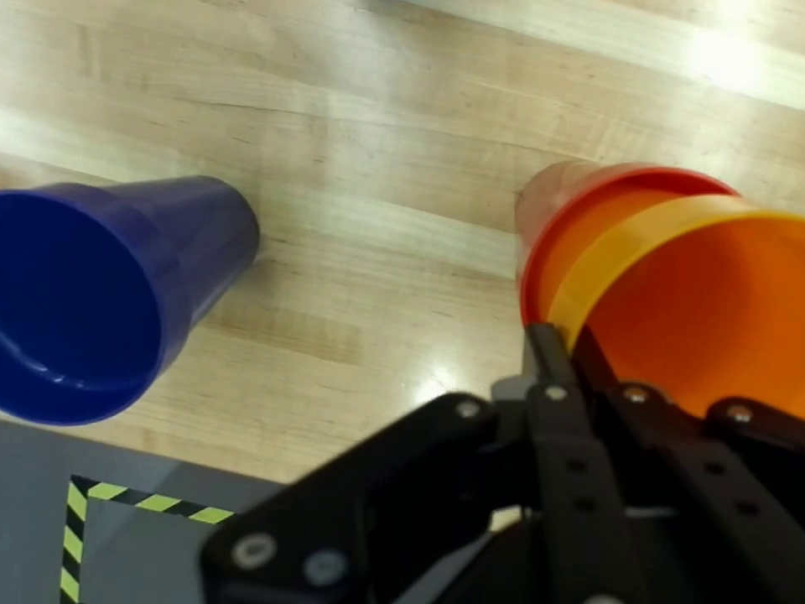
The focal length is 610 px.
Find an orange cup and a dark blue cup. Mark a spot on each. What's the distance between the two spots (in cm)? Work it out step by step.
Orange cup: at (753, 310), depth ≈ 20.6 cm
Dark blue cup: at (42, 303), depth ≈ 26.3 cm
Gap in the image plane ≈ 27.6 cm
Depth gap = 26.3 - 20.6 = 5.7 cm
Distance = sqrt(gap in the image plane^2 + depth gap^2) = sqrt(27.6^2 + 5.7^2) = 28.2 cm
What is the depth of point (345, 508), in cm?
9.3
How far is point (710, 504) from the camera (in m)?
0.09
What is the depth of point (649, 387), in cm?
13.1
